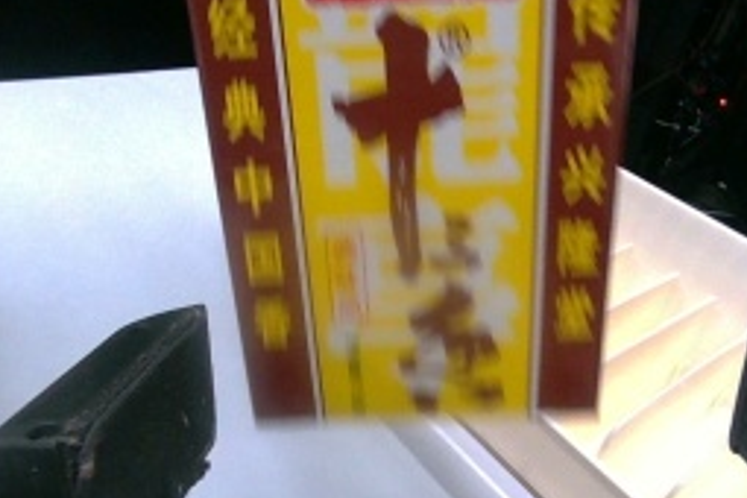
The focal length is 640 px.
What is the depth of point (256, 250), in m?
0.082
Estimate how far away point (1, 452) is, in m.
0.069
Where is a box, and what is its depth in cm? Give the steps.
Location: (417, 83)
Edge pixels: (218, 190), (613, 190)
Span in pixels = 613 - 218 = 395 px
Physical span ≈ 5.0 cm
Distance from the camera = focal length · physical span / span in pixels = 640 · 5.0 / 395 = 8.1 cm
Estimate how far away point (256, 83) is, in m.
0.075
